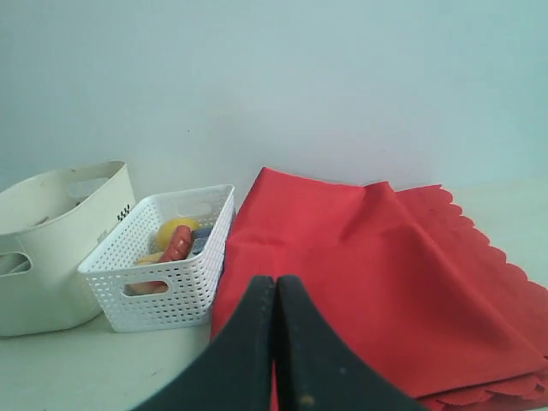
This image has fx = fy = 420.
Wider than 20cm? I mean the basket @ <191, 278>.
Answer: no
